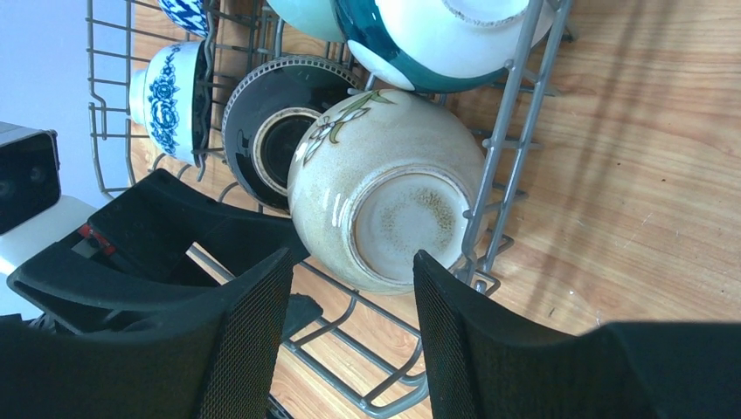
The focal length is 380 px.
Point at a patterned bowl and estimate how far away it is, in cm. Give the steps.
Position in the image: (168, 89)
Endpoints: (169, 45), (169, 154)
Size in the image = 154 - 45 = 109 px
Actual size ~ 9.2 cm
Depth = focal length * actual size / size in the image = 380 * 9.2 / 109 = 32.1 cm
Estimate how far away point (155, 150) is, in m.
0.524
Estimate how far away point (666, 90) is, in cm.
17.9
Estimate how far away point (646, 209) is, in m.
0.189
